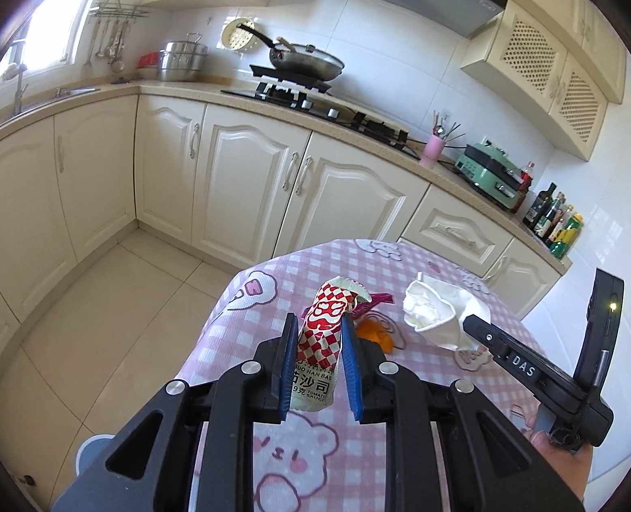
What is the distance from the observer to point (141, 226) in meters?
1.123

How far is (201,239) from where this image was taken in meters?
1.047

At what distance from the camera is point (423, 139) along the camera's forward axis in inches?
42.74

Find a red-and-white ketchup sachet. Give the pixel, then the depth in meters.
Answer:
(324,331), 0.119 meters

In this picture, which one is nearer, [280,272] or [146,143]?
[280,272]

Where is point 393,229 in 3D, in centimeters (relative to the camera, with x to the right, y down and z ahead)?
(26.4, -9.0, 81.8)

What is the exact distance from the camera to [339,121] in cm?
78.1

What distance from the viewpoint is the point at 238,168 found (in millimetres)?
821

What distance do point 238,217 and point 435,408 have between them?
3.151 ft

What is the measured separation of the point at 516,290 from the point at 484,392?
2.940ft

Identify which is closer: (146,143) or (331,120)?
(331,120)

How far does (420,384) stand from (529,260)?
3.444ft

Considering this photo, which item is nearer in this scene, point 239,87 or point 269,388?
point 269,388

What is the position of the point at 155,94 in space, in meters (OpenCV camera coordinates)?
(-0.639, -0.649, 0.689)

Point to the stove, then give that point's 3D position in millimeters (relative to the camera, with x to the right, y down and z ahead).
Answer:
(281, 96), at (-142, -658, 873)

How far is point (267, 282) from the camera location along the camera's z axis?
9.42 inches

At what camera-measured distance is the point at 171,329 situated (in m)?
0.822

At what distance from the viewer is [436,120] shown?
3.179 ft

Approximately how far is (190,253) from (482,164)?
53.94 inches
